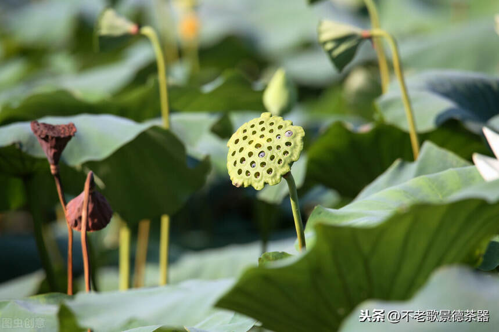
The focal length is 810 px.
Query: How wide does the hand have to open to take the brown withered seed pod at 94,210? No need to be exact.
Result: 68 mm
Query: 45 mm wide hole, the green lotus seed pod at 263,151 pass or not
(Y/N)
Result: N
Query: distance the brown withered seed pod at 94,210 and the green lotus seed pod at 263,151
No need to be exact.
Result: 240 mm
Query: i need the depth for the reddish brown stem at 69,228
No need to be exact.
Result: 1099 mm
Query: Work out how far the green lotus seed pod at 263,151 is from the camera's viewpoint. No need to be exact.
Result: 960 mm
